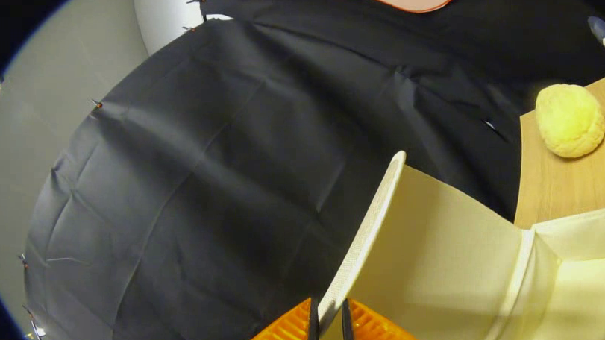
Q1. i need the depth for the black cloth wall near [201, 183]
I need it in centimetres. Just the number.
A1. 66.1

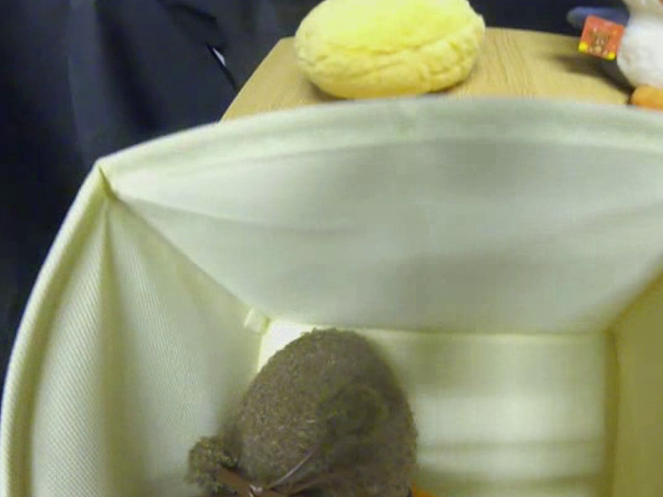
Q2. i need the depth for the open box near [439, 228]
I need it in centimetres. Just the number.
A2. 13.2

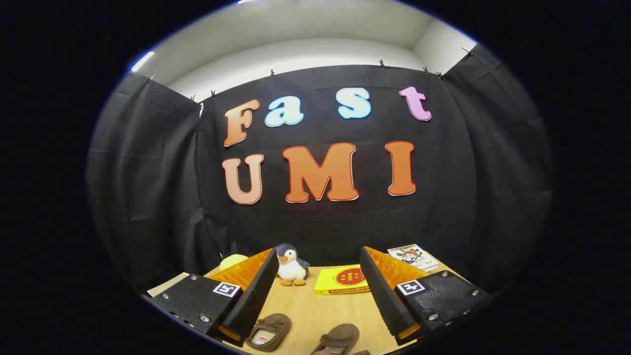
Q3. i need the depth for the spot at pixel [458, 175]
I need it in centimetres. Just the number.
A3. 66.4

